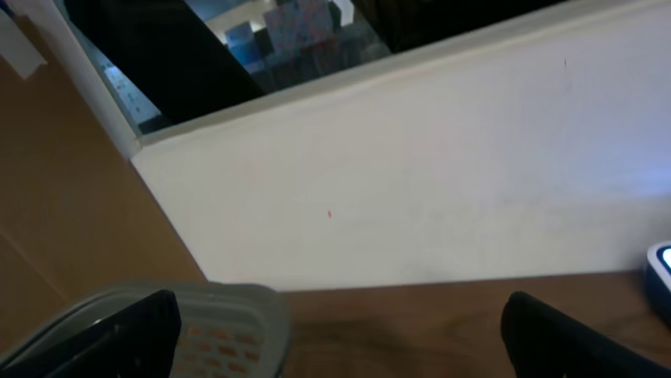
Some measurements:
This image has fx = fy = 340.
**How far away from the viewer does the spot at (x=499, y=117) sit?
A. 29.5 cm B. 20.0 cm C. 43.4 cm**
C

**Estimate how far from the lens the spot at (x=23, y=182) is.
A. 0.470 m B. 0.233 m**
A

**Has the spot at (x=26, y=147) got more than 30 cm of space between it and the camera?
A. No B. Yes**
B

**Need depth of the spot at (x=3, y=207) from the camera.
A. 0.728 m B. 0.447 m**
B

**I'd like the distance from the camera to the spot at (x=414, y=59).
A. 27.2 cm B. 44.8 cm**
B

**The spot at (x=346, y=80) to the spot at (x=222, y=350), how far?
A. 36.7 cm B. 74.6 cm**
A

